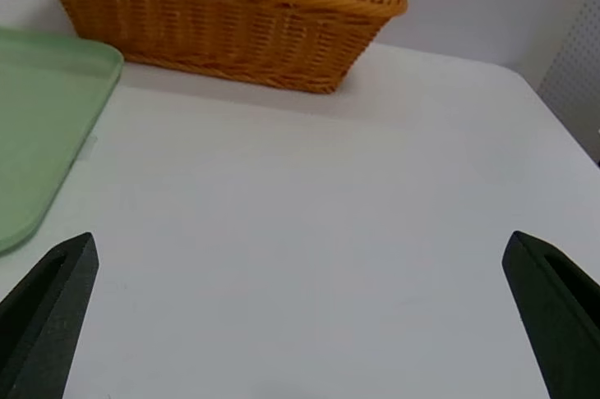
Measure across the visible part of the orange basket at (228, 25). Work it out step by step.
Real size ≈ 24.4 cm
Opposite edges: (77, 33), (376, 33)
Size in pixels = 376 - 77 = 299 px
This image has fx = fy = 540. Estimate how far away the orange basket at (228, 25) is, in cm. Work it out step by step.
Depth = focal length · real size / size in pixels = 540 · 24.4 / 299 = 44.1 cm
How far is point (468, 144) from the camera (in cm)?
44.8
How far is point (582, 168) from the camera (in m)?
0.45
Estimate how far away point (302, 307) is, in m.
0.27
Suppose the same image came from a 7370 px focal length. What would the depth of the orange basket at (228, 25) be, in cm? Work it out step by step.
Depth = focal length · real size / size in pixels = 7370 · 24.4 / 299 = 601.4 cm
